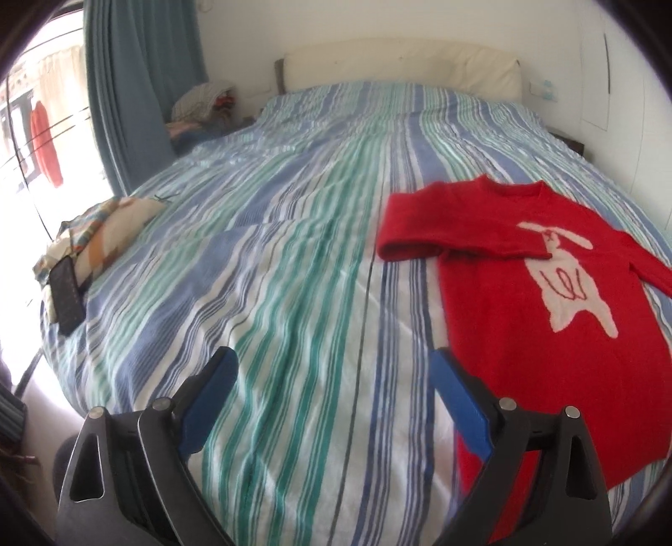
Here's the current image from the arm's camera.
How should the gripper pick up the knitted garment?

Pinch a fold of the fabric gently and lift slowly so the knit doesn't snag or stretch.

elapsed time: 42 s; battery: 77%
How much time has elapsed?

42 seconds

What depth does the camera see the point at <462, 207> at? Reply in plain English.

Roughly 14 inches from the viewpoint.

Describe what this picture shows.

A two-fingered gripper is in front of a bed with a striped cover, where a red sweater with a white animal design is laid out, with a curtain and a bright opening on the left.

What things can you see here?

A bed with a striped cover, a red sweater, a pale headboard, a blue-grey curtain, some bundled cloth and the two gripper fingers.

